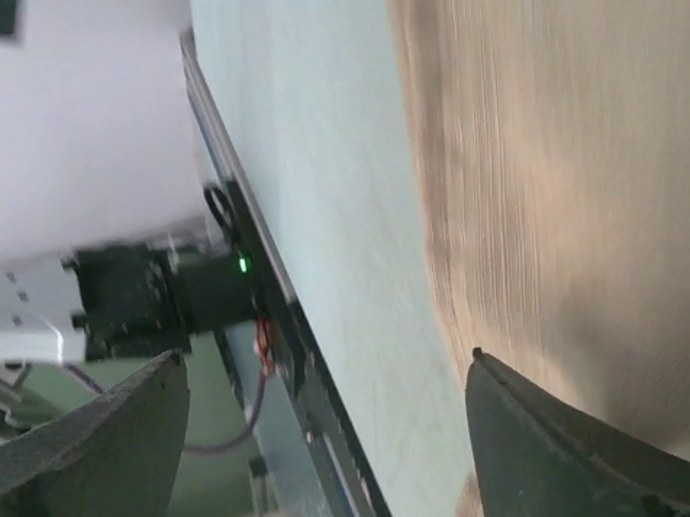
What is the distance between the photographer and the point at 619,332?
131 mm

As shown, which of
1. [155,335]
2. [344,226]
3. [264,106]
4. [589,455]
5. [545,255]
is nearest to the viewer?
[589,455]

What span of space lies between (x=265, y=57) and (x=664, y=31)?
0.283m

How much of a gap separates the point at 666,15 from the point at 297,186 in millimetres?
266

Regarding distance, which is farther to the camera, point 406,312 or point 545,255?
point 406,312

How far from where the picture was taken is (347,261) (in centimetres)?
30.3

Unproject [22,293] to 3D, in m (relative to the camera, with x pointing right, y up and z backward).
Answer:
(-0.223, -0.024, -0.426)

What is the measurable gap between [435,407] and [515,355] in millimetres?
83

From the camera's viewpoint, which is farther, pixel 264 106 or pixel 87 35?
pixel 87 35

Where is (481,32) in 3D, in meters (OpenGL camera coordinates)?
(0.033, 0.054, -0.153)

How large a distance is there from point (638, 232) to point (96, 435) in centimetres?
10.2

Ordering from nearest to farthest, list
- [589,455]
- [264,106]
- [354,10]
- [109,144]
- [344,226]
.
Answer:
[589,455]
[354,10]
[344,226]
[264,106]
[109,144]

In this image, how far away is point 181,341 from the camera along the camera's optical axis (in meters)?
0.479

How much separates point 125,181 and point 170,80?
0.155 metres

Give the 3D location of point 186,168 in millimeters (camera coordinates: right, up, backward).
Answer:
(-205, 115, -809)

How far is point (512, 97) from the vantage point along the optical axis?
0.480 feet

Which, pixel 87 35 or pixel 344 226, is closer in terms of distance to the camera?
pixel 344 226

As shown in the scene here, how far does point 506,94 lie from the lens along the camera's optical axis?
0.487ft

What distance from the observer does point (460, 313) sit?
0.576 feet

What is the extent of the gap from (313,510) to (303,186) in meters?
0.350

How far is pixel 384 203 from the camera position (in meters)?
0.239

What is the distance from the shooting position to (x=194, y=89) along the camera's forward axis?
2.129 feet

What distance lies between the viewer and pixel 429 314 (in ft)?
0.732
